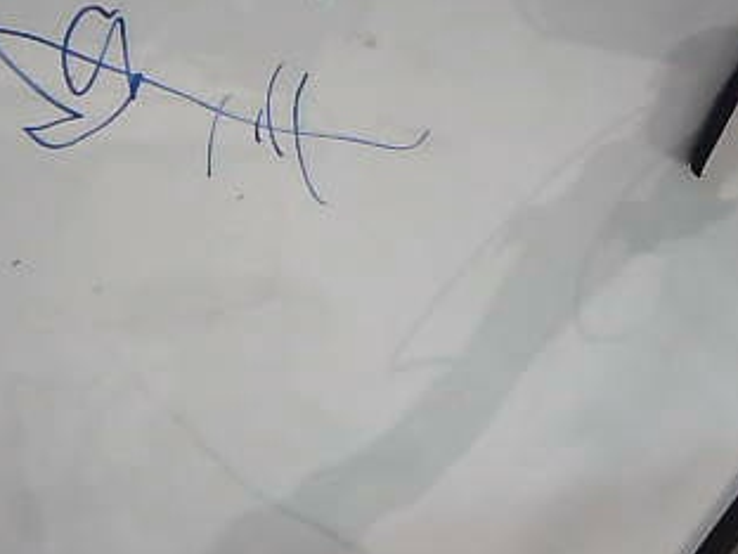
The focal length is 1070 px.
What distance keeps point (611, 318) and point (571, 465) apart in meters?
0.131

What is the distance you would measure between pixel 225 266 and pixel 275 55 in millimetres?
97

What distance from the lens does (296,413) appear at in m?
0.531

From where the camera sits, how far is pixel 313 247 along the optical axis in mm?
467

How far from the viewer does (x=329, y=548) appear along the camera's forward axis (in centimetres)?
62.6

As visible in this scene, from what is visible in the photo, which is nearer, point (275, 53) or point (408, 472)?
point (275, 53)

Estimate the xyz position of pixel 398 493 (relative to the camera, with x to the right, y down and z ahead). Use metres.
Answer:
(0.016, 0.123, 0.630)

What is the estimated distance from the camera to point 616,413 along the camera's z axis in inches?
28.23

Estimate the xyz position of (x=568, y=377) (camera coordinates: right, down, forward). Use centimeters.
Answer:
(11.7, 5.8, 65.6)

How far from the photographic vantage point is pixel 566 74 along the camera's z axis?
49.0 centimetres

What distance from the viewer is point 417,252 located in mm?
507

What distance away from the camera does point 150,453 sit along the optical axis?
1.604 ft

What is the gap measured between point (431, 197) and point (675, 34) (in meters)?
0.141

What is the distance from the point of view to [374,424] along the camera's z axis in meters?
0.575

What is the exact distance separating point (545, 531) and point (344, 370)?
0.971ft

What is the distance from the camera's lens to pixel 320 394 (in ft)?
1.747

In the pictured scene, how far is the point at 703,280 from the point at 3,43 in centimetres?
47.1

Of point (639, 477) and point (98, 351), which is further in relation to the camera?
point (639, 477)

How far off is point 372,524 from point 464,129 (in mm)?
266

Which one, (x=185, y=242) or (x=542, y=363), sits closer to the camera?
(x=185, y=242)

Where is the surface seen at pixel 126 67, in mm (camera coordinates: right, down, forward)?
(-83, -72, 360)
